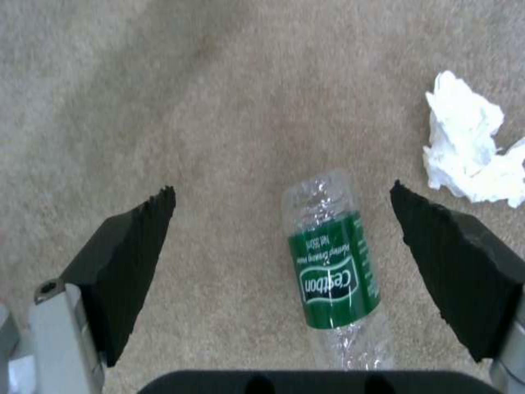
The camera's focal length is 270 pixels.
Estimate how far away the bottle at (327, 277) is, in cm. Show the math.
Physical size ≈ 5.6 cm
Opposite edges: (299, 284), (372, 267)
Size in the image = √((372 − 299)² + (284 − 267)²) = 75 px
Distance = focal length × physical size / size in the image = 270 × 5.6 / 75 = 20.2 cm
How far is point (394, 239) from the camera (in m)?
0.248
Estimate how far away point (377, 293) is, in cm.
20.3
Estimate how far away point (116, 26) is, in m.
0.305
